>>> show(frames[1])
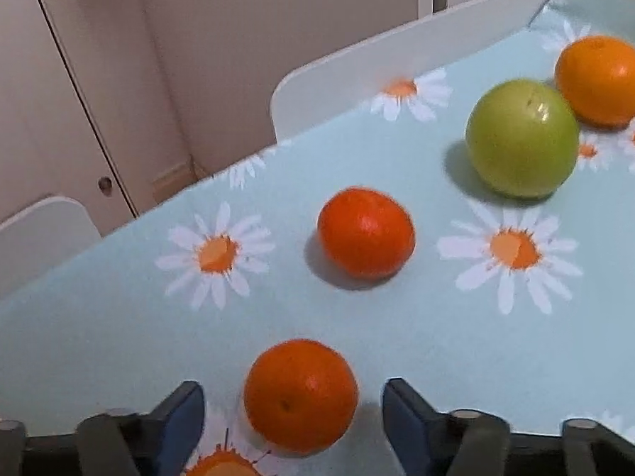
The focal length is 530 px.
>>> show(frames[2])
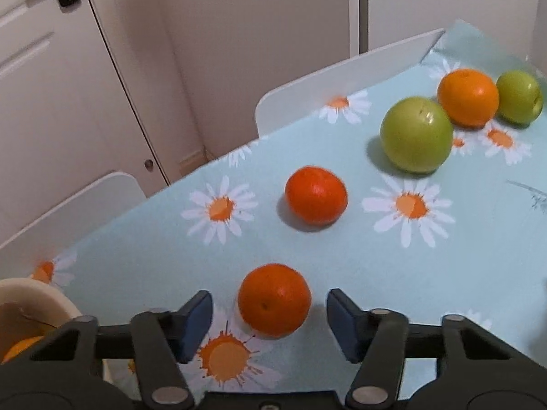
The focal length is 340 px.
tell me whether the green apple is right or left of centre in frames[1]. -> right
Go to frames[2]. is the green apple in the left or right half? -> right
